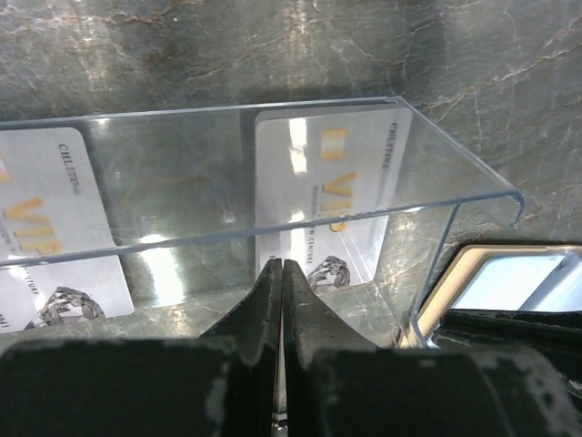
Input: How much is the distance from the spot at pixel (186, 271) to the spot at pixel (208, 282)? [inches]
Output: 0.5 in
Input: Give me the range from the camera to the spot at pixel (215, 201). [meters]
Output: 0.151 m
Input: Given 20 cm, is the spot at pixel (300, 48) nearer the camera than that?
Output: yes
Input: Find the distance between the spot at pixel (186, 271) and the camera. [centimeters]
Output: 17.0 cm
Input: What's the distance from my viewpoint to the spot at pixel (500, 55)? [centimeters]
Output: 14.2 cm
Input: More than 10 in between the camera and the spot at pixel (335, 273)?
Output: no
